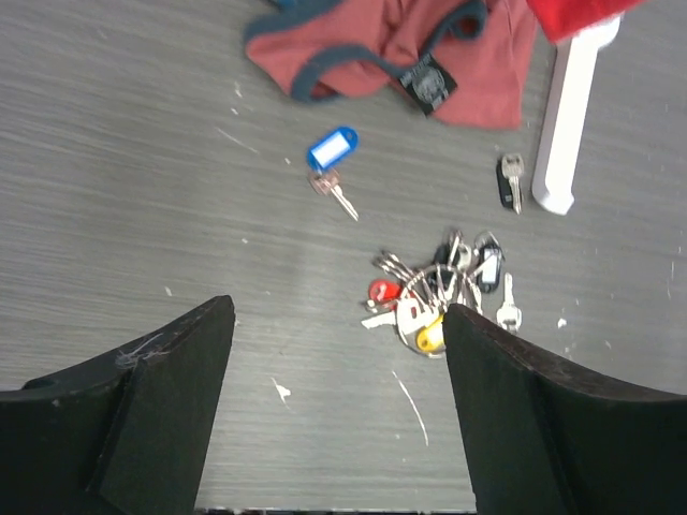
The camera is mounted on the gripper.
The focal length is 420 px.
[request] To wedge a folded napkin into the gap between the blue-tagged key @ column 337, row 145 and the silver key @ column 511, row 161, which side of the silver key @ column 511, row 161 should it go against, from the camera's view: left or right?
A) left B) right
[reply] A
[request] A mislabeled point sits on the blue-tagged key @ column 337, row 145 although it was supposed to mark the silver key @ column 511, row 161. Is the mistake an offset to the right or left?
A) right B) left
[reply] B
